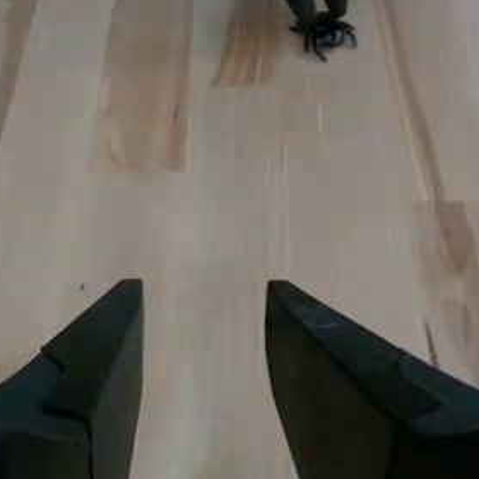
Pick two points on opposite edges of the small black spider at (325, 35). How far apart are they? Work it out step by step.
Physical size ~ 2.7 cm
Endpoints: (303, 46), (351, 24)
Apparent size = sqrt((351 - 303)**2 + (46 - 24)**2) = 53 px
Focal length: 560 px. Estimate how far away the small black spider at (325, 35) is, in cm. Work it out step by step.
Distance from the camera = focal length * physical size / apparent size = 560 * 2.7 / 53 = 28.5 cm
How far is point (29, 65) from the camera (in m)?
0.28
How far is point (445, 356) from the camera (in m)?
0.19
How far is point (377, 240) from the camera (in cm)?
21.2
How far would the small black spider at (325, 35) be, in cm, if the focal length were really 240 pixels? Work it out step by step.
Distance from the camera = focal length * physical size / apparent size = 240 * 2.7 / 53 = 12.2 cm
